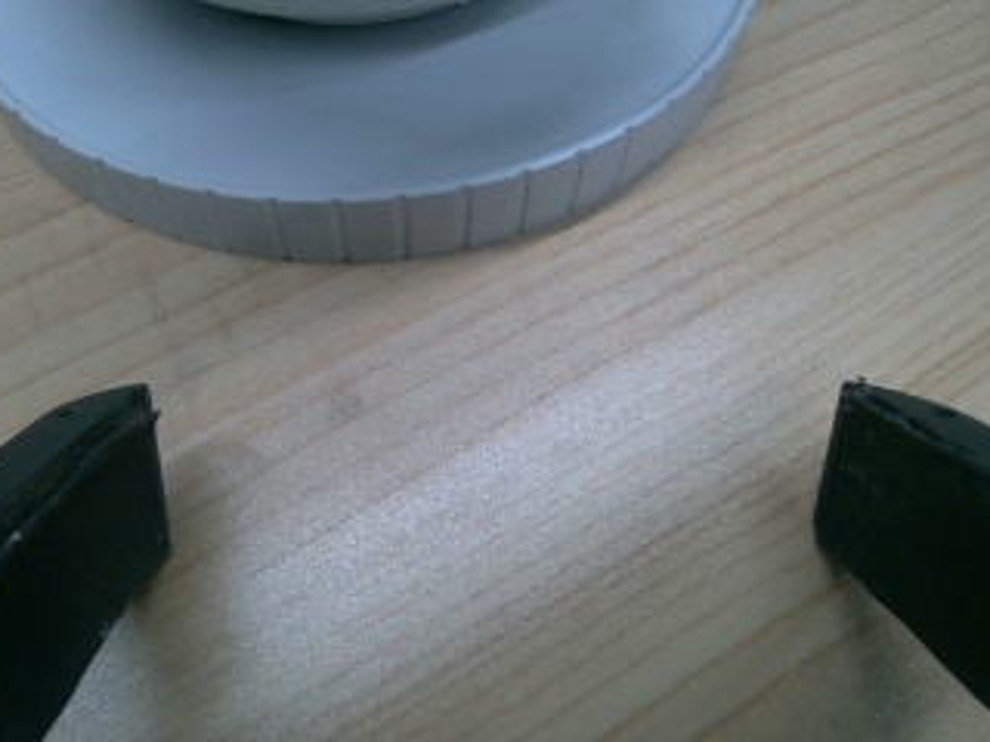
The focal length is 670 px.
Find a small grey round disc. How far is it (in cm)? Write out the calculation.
Position in the image: (416, 137)
Endpoints: (13, 131), (688, 131)
Size in pixels = 688 - 13 = 675 px
Actual size: about 13.0 cm
Distance = focal length * actual size / size in pixels = 670 * 13.0 / 675 = 12.9 cm
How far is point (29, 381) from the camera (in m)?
0.117
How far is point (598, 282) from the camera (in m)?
0.123
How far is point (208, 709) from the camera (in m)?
0.095
